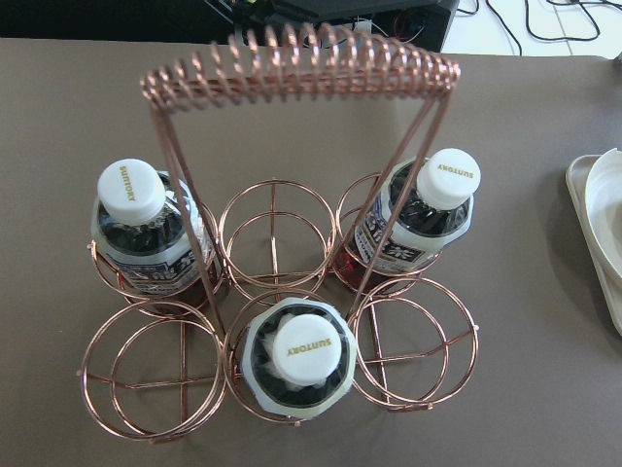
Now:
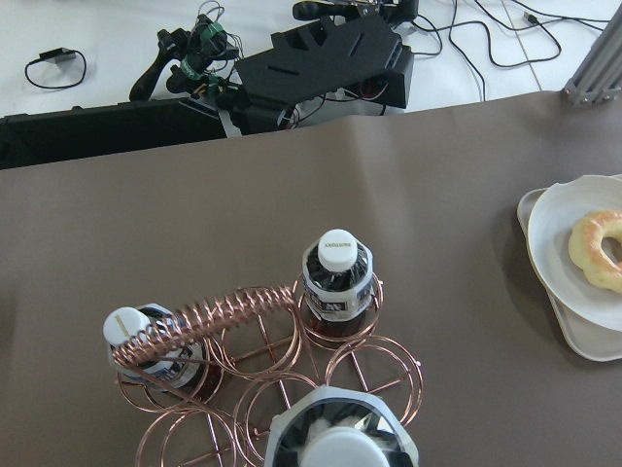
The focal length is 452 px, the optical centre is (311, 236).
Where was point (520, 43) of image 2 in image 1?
[558, 18]
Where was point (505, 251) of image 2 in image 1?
[549, 217]
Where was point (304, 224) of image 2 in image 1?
[318, 153]
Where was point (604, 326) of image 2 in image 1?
out of view
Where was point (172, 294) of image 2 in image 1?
hidden
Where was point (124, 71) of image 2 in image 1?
out of view
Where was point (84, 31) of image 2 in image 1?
out of view
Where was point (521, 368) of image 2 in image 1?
[561, 349]
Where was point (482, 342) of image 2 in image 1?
[518, 314]
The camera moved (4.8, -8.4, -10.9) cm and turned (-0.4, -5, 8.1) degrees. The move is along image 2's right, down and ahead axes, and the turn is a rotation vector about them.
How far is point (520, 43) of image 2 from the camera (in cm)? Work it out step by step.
In image 1: (558, 18)
Lens distortion: small
Corrected for the turn = (558, 18) rotated by (0.4, 5, -8.1) degrees = (577, -34)
Shift in y = -34 - 43 = -77 px
Pixels from centre = -34 - 236 = -270 px
Depth = (focal length * move down - pixels from centre * move ahead) / shift = (452 * (-8.4) - (-270) * (-10.9)) / (-77) = (-3796.8 - 2943) / (-77) = -6739.8 / (-77) = 87.5 cm
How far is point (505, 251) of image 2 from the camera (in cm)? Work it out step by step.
In image 1: (549, 217)
Lens distortion: small
Corrected for the turn = (549, 217) rotated by (0.4, 5, -8.1) degrees = (596, 175)
Shift in x = 596 - 505 = 91 px
Pixels from centre = 596 - 311 = 285 px
Depth = (focal length * move right - pixels from centre * move ahead) / shift = (452 * 4.8 - 285 * (-10.9)) / 91 = (2169.6 - (-3106.5)) / 91 = 5276.1 / 91 = 58.0 cm
